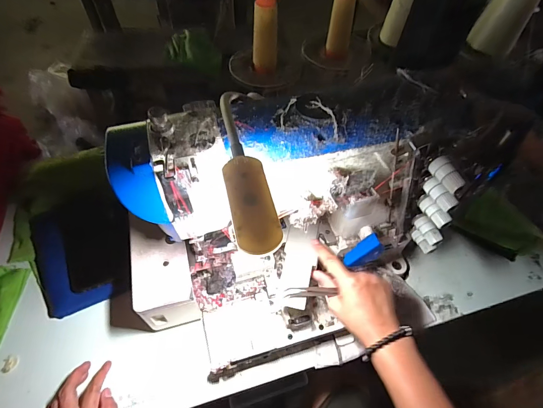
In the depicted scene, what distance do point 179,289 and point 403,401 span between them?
0.980 feet

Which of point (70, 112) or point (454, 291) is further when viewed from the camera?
point (70, 112)

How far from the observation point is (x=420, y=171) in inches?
13.10

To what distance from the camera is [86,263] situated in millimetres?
521

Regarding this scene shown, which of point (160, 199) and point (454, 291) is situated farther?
point (454, 291)

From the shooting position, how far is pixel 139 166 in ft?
0.905

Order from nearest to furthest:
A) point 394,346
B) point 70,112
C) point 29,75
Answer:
1. point 394,346
2. point 70,112
3. point 29,75

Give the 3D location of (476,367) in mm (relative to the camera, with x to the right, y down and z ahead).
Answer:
(708, 566, 1108)

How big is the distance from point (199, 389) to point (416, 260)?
1.374 ft

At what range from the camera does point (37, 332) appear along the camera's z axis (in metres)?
0.487

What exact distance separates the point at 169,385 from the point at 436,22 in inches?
23.09

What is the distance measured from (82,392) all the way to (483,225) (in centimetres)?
74.8

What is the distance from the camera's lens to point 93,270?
514 millimetres

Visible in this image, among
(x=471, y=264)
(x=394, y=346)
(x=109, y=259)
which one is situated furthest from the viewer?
(x=471, y=264)

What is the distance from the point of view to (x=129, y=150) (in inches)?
11.02

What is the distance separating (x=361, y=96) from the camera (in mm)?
337

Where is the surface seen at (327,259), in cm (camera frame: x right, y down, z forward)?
(7.7, 7.7, 44.2)

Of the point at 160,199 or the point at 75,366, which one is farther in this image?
the point at 75,366

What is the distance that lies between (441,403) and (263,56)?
53.2 centimetres

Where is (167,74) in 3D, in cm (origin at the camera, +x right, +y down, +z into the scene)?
(-43.4, -53.8, 133.9)

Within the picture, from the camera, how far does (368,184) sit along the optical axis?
328mm

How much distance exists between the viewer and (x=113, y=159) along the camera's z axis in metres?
0.278

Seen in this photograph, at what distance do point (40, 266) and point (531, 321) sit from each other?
2.014 metres
